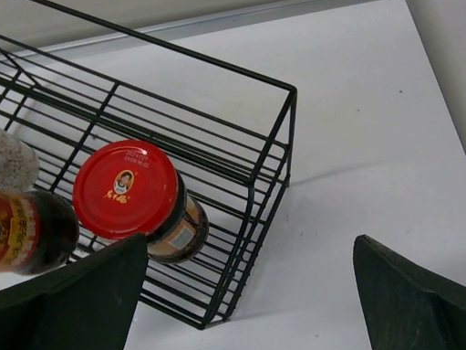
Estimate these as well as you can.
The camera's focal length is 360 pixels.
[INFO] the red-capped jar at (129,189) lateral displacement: Left 3.0 in.
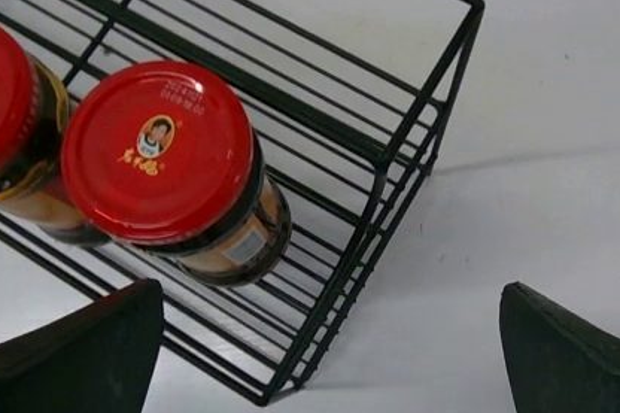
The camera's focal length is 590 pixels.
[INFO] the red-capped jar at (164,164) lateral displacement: Left 2.3 in.
